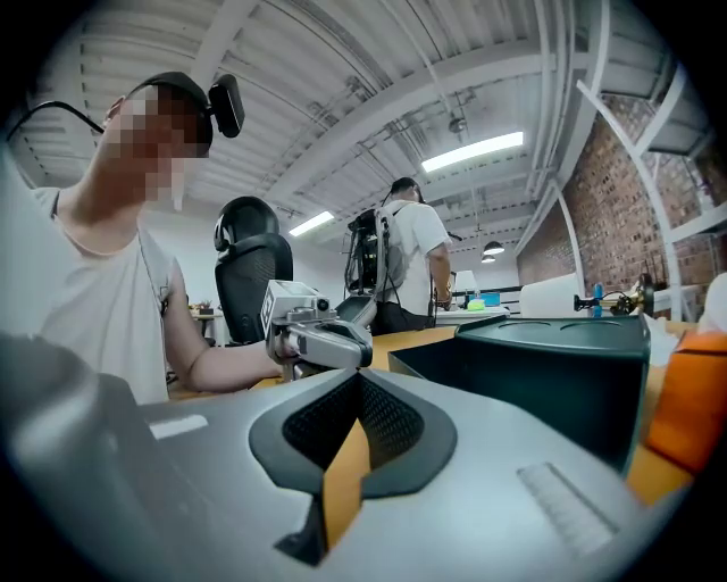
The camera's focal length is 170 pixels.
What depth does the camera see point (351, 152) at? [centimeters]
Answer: The camera is 213.0 cm from point (351, 152).
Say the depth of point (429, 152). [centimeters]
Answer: It's about 204.5 cm away.
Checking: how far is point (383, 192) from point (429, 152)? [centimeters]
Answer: Around 121.1 cm.
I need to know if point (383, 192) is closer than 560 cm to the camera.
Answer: yep
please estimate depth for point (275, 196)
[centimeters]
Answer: Approximately 261.1 cm.
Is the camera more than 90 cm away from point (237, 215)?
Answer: nope
